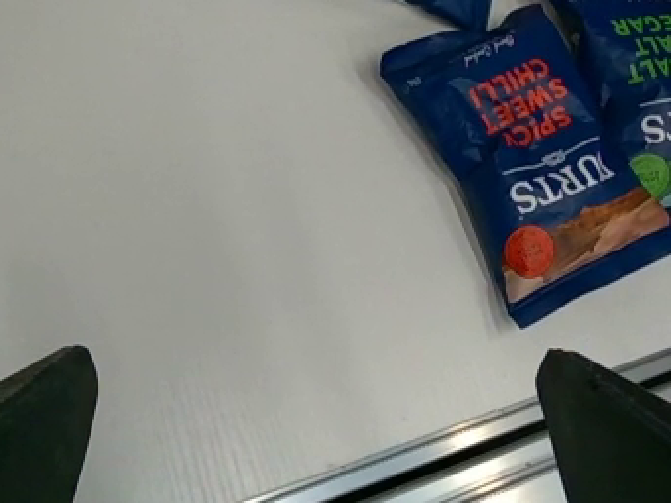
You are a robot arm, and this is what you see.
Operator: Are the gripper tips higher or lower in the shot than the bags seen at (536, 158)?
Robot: lower
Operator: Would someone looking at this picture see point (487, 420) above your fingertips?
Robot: no
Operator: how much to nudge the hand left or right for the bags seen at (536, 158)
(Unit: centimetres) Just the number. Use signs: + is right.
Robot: 12.3
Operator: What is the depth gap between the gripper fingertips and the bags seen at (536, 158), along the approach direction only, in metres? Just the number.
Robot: 0.262
